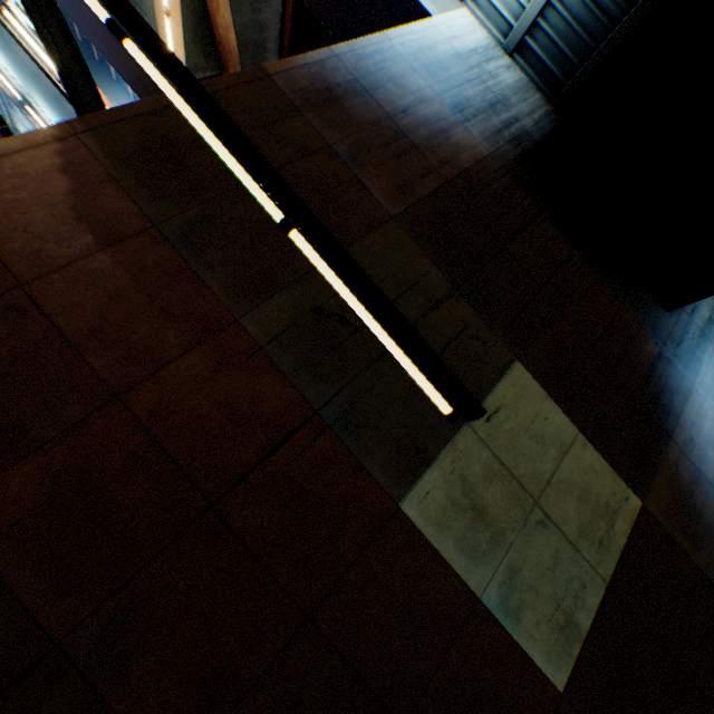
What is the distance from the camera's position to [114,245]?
414 cm

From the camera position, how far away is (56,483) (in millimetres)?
3330

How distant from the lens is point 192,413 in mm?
3891

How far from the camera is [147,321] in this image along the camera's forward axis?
4016 mm

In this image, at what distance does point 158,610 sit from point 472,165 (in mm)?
7979

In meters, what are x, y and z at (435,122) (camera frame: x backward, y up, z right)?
(-6.77, 4.46, 1.49)

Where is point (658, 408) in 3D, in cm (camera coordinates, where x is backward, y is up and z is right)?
(-646, -94, 546)

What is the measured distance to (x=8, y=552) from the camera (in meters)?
3.09

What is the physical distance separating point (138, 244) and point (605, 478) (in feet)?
24.1

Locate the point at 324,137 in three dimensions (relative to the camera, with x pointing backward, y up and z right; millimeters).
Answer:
(-5715, 3509, -527)

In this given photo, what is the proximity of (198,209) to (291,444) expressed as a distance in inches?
128

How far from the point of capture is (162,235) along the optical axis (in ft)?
14.3

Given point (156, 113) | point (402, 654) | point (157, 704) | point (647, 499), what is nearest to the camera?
point (157, 704)

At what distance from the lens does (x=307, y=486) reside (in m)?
4.06

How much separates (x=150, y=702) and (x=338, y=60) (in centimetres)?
903

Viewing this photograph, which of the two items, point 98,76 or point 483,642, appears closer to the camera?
point 483,642

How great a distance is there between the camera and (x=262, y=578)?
365cm

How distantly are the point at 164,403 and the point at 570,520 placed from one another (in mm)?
5595

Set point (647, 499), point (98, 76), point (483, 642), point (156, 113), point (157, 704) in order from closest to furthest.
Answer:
point (157, 704)
point (483, 642)
point (156, 113)
point (647, 499)
point (98, 76)

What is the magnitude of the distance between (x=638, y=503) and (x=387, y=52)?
915cm

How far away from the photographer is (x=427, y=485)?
14.9 ft

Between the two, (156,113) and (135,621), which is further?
(156,113)

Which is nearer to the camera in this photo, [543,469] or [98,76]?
[543,469]
